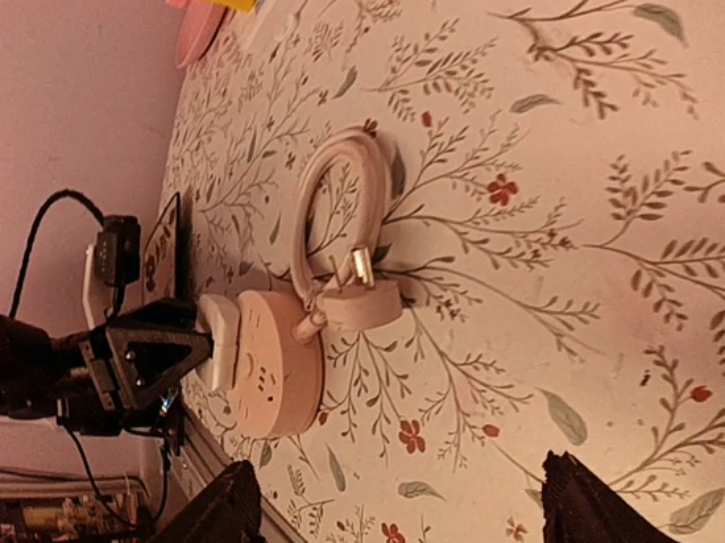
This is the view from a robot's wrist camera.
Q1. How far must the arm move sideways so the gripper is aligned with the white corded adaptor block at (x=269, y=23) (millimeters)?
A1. Left 111 millimetres.

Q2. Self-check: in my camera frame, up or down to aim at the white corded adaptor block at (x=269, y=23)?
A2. Up.

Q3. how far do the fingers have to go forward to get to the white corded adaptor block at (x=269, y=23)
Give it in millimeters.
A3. 340 millimetres.

